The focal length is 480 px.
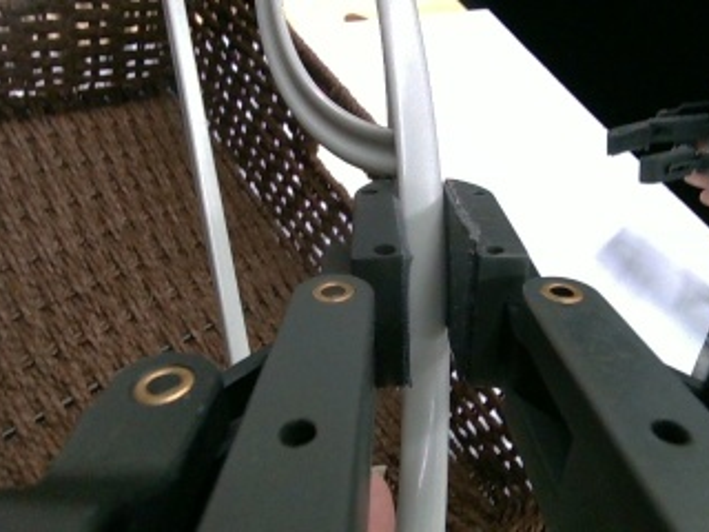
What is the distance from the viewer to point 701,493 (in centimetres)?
4.2

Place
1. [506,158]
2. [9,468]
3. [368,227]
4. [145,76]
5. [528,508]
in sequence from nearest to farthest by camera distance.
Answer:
[368,227] < [9,468] < [528,508] < [145,76] < [506,158]

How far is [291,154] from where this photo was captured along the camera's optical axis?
0.971ft

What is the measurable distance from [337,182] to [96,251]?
0.447 feet

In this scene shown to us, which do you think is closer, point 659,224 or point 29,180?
point 29,180

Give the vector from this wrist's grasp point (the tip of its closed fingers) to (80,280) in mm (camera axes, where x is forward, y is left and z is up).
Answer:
(152, 154, -12)

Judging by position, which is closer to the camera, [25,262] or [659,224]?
[25,262]

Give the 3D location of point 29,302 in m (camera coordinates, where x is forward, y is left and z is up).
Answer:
(0.244, 0.156, -0.018)

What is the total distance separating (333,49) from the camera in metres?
0.483

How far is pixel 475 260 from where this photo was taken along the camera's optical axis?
0.273 ft

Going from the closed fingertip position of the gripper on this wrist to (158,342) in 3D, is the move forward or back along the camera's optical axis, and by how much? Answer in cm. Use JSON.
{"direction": "forward", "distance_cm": 15.0}

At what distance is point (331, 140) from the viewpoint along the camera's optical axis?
134mm

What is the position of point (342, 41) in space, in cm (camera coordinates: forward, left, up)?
(50.3, 1.2, 23.5)

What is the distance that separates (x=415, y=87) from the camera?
0.350 feet

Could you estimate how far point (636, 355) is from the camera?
60 millimetres

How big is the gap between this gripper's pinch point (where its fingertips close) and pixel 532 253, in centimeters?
36.4

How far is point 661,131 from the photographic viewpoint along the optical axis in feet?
1.380

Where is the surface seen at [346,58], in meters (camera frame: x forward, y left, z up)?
(0.485, 0.007, 0.209)

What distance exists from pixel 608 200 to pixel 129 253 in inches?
20.59

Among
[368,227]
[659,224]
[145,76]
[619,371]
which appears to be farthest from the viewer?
[659,224]

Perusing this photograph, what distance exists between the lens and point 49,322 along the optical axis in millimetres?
243

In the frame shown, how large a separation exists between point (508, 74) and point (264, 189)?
18.58 inches

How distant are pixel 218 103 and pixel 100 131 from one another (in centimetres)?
7.5

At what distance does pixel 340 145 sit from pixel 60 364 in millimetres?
185

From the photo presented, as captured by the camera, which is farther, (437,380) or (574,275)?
(574,275)

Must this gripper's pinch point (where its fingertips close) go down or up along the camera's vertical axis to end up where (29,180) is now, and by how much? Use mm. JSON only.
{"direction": "up", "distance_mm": 43}

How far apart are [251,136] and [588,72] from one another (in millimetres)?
1028
